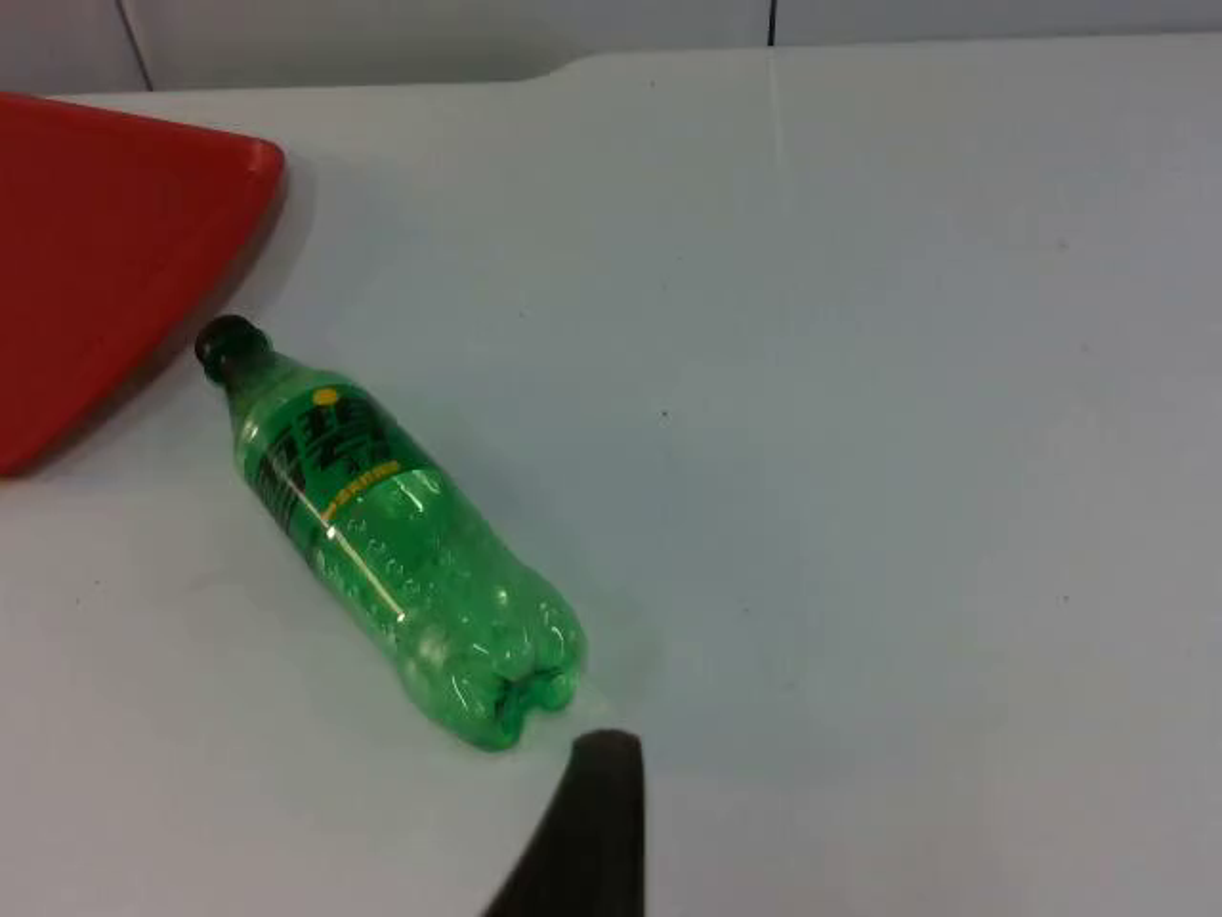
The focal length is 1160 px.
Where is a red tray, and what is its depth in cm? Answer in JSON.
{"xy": [128, 211], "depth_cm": 63.5}
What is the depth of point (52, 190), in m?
0.651
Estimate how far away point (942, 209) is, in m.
0.616
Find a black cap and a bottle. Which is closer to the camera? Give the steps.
Black cap: pixel (226, 339), depth ≈ 52.0 cm
Bottle: pixel (482, 640), depth ≈ 40.8 cm
Compare the depths: 40.8 < 52.0
Closer to the camera: bottle
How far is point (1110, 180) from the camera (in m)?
0.623
